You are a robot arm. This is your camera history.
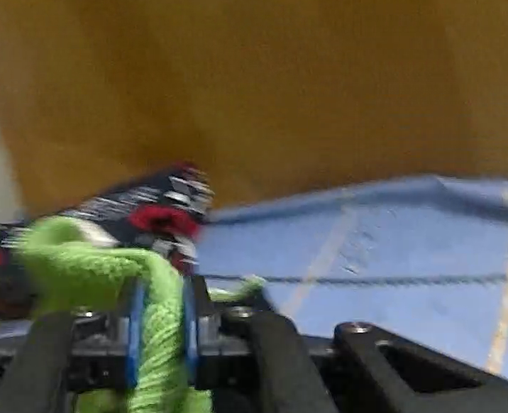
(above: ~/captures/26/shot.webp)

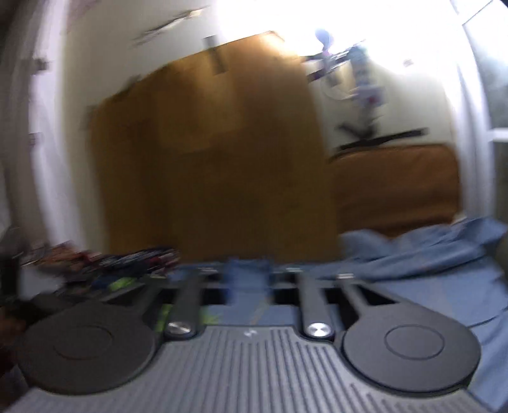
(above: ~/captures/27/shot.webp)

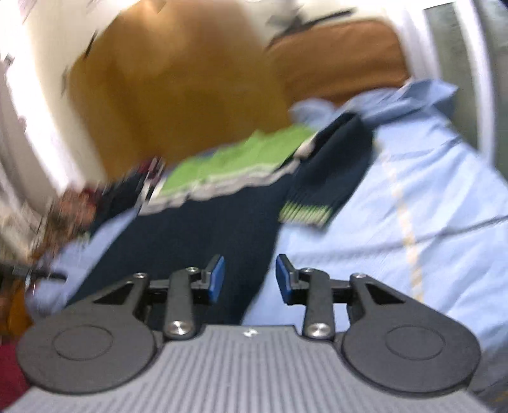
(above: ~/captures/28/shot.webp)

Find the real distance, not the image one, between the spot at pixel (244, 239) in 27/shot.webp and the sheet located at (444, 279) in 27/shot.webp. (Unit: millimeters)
501 mm.
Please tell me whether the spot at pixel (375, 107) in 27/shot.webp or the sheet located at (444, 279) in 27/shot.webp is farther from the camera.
The spot at pixel (375, 107) in 27/shot.webp.
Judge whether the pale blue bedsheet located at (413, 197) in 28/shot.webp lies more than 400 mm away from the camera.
No.
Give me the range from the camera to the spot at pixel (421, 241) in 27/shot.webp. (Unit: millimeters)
455 mm.
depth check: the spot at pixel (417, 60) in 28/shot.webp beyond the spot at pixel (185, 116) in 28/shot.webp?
No.
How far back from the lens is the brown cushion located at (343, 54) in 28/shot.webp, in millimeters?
421 mm.
